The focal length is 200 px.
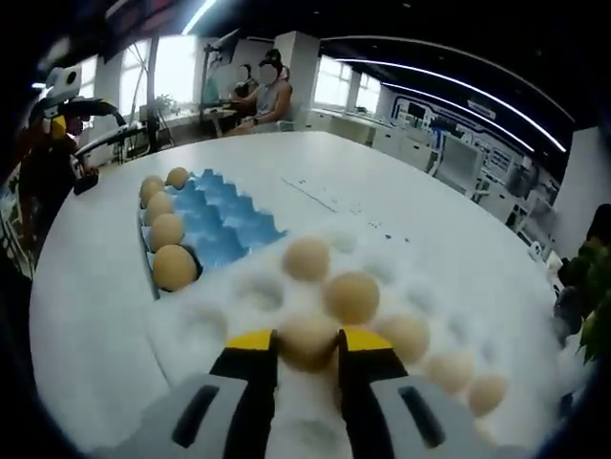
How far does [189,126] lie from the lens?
5.381 feet

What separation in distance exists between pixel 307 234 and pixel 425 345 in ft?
0.51

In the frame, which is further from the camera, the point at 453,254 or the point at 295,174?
the point at 295,174

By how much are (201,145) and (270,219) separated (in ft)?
1.78

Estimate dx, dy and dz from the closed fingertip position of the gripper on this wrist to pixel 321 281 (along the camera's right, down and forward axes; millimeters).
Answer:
(-1, -18, 34)

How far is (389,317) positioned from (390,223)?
22.1cm

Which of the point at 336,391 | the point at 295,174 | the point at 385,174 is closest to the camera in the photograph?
the point at 336,391

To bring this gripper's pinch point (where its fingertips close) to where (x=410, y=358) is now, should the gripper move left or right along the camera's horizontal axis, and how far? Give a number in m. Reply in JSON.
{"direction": "right", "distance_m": 0.061}

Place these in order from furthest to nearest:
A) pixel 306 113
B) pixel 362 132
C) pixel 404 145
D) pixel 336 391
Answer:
pixel 362 132 → pixel 306 113 → pixel 404 145 → pixel 336 391

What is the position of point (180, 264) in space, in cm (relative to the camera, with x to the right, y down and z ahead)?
(-10.2, 2.3, 13.6)

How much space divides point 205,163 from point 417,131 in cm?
254.2

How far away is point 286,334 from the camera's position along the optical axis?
10.6 centimetres

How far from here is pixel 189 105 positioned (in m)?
2.27

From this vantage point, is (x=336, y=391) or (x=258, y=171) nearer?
(x=336, y=391)

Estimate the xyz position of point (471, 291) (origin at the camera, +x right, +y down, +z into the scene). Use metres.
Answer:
(0.241, 0.082, 0.215)

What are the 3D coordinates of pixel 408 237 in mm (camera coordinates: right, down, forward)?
(161, 3, 296)

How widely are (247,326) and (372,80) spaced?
7936mm

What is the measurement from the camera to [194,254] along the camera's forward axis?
16.5cm

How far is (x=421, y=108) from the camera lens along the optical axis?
13.318 ft

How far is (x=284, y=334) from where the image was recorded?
10.7 centimetres

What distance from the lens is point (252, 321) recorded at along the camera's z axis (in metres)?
0.13

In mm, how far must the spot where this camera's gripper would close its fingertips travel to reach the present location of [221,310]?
74

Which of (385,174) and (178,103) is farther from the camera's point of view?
(178,103)

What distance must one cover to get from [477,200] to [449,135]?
623 mm

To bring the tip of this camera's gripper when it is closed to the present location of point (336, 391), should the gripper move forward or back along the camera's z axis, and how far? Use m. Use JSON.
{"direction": "back", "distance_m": 0.032}

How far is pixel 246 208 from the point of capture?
9.73 inches

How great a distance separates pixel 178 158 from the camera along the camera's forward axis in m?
0.46
